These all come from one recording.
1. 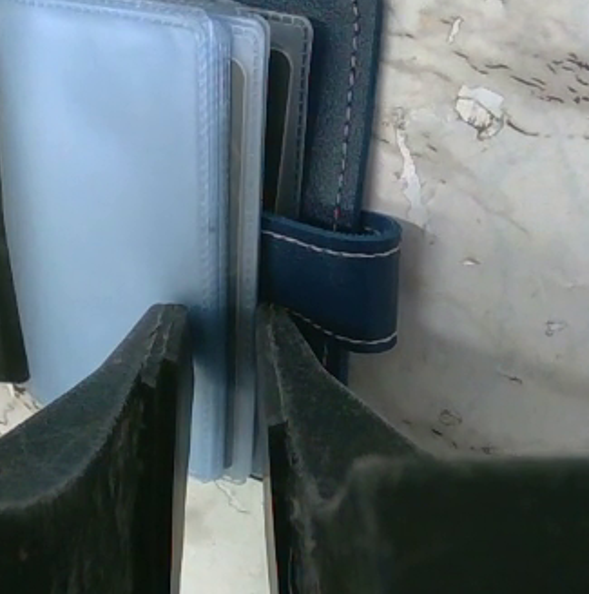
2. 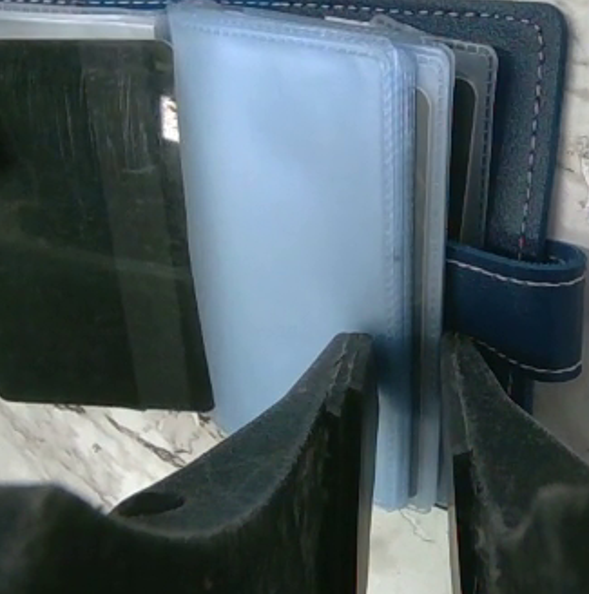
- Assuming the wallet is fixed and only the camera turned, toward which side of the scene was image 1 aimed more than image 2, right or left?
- right
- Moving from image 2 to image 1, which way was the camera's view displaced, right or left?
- right
